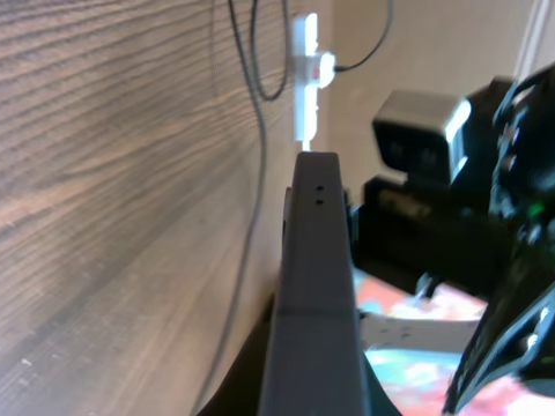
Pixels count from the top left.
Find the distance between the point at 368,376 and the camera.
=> 65 millimeters
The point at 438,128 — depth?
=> 169 millimeters
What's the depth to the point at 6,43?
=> 167 millimeters
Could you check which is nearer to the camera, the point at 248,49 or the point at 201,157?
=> the point at 201,157
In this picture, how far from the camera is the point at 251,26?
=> 426 millimeters
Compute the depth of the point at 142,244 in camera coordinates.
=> 283 millimeters
